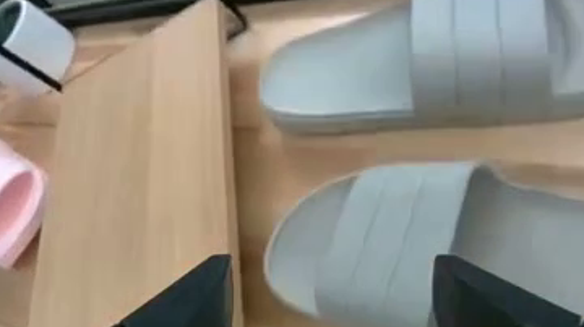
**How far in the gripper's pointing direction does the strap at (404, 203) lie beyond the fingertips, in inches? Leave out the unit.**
6.1

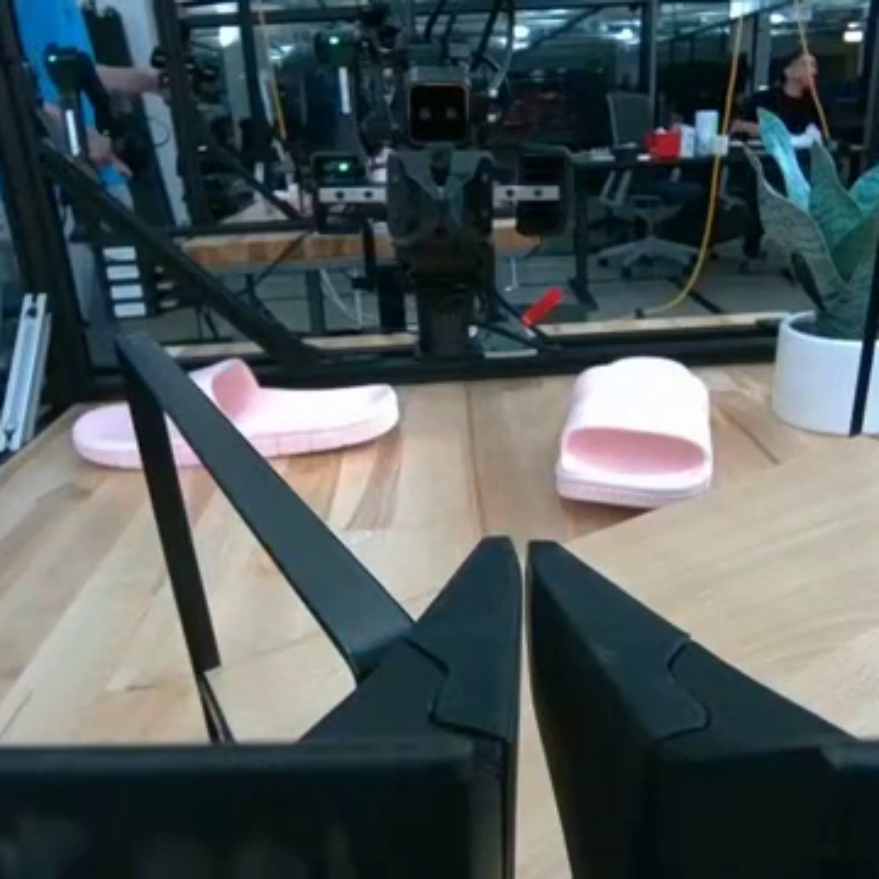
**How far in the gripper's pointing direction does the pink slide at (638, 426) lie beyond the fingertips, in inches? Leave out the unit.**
15.2

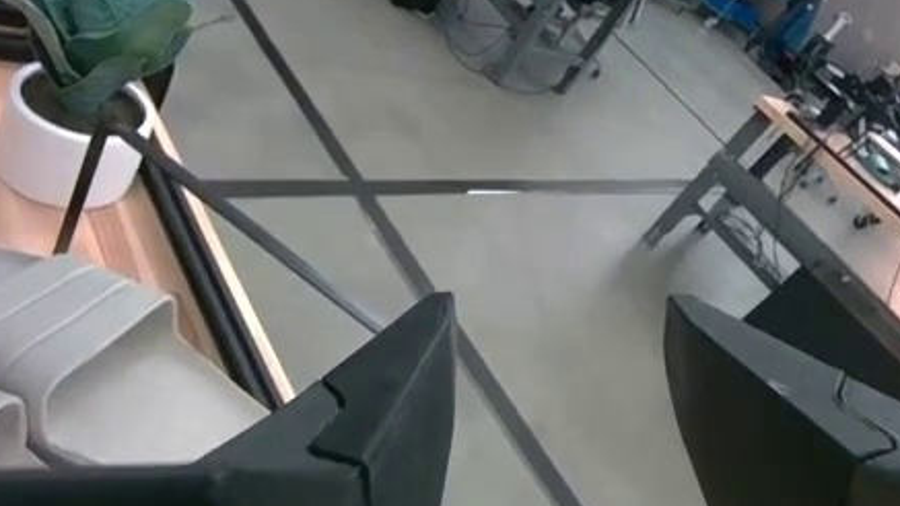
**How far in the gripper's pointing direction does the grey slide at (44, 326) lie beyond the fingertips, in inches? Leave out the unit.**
8.0

